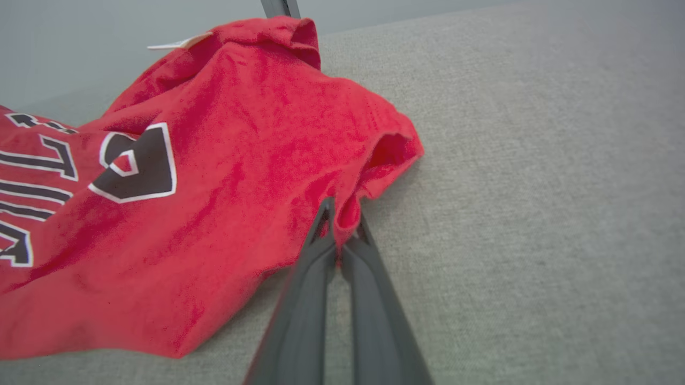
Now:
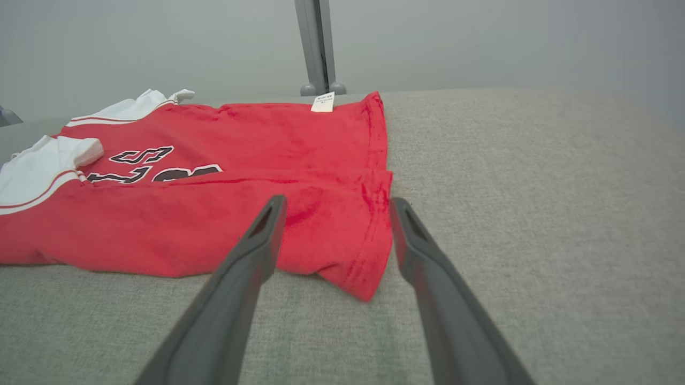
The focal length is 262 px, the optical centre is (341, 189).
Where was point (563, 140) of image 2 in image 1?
[591, 61]
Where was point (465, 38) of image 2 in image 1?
out of view
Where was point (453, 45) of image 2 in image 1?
out of view
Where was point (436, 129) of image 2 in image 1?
[425, 65]
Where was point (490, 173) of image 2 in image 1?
[502, 117]
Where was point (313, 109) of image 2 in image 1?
moved
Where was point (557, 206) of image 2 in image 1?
[597, 153]
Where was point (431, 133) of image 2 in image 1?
[419, 72]
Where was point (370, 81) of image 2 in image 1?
[343, 21]
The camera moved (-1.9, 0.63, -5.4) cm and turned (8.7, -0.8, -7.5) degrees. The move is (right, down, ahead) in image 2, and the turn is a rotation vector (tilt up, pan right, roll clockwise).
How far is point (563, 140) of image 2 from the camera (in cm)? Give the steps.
In image 1: (591, 61)
Lens distortion: too large to triangulate
Depth ≈ 23.9 cm
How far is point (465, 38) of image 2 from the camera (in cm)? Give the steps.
In image 1: out of view, so can't triangulate
Depth ≈ 52.0 cm
